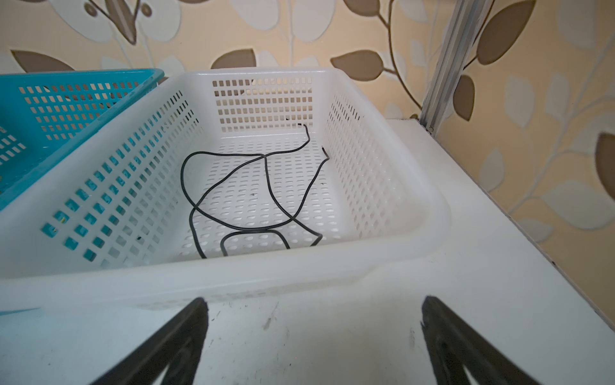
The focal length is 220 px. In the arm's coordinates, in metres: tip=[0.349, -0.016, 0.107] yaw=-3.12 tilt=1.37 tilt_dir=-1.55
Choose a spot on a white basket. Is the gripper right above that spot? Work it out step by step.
White basket: pixel (376, 209)
Going straight down, the gripper lands at: (309, 375)
Offset right in the image ≈ 0.057 m
Offset up in the image ≈ 0.095 m
Image right, in the arm's axes = (cos(yaw), sin(yaw)) = (cos(-3.12), sin(-3.12)) = (-1.000, -0.022)
Image up, in the arm's axes = (-sin(yaw), cos(yaw)) = (0.022, -1.000)
Move = offset right × image right + offset up × image up = 0.057 × (-1.000, -0.022) + 0.095 × (0.022, -1.000) = (-0.055, -0.096) m
New position = tip + move = (0.349, -0.016) + (-0.055, -0.096) = (0.294, -0.112) m
Distance to move = √((-0.055)² + (-0.096)²) = 0.111 m
Lined up (within 0.02 m)? 0.111 ≥ 0.02, so no
